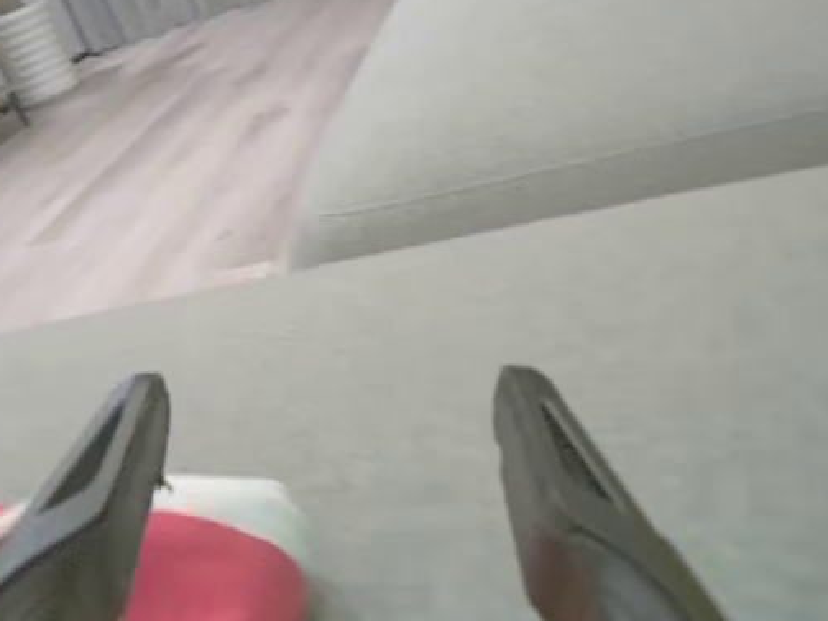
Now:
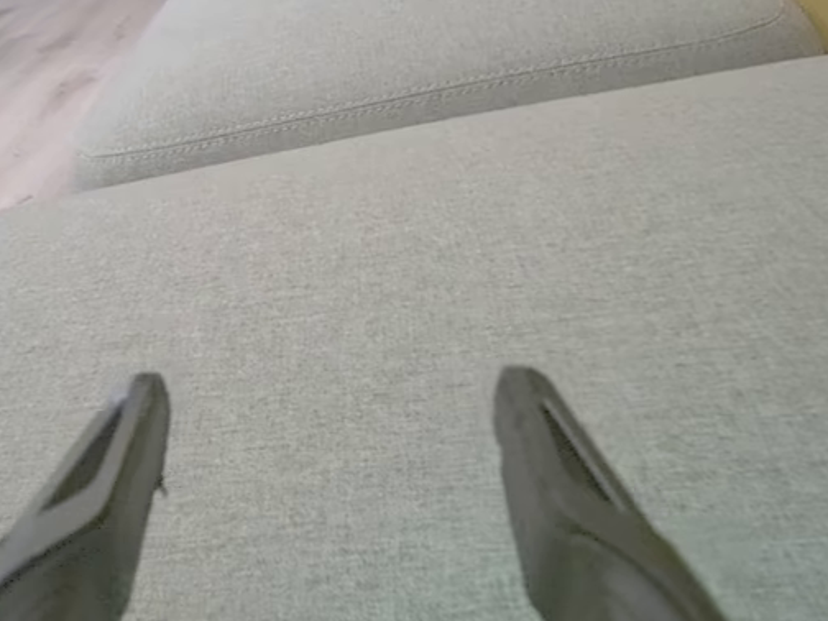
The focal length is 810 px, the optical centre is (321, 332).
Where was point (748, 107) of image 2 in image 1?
out of view
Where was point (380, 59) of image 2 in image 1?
[638, 102]
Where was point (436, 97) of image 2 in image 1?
[708, 143]
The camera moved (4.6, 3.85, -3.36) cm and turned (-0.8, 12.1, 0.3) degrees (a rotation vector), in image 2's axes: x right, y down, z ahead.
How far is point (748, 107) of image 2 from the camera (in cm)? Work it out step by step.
In image 1: out of view, so can't triangulate
Depth: about 33.2 cm
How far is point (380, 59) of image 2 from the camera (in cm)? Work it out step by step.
In image 1: (638, 102)
Lens distortion: small
With the camera's turn undone = (638, 102) rotated by (0.8, -12.1, -0.3) degrees = (453, 102)
Disparity in x = 453 - 380 = 73 px
Pixels from centre = 453 - 321 = 132 px
Depth = (focal length * move right - pixels from centre * move ahead) / disparity = (810 * 4.6 - 132 * (-3.36)) / 73 = (3726 - (-443.52)) / 73 = 4169.52 / 73 = 57.1 cm
